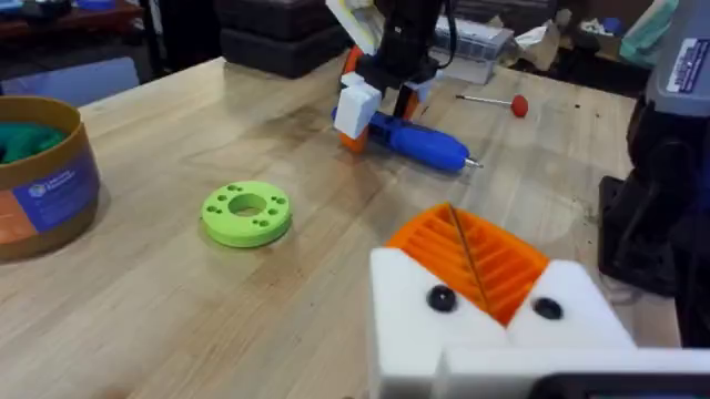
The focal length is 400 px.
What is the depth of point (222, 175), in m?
0.483
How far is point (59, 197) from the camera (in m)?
0.343
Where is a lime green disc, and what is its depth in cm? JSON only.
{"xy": [245, 208], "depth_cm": 43.4}
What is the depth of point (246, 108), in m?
0.631
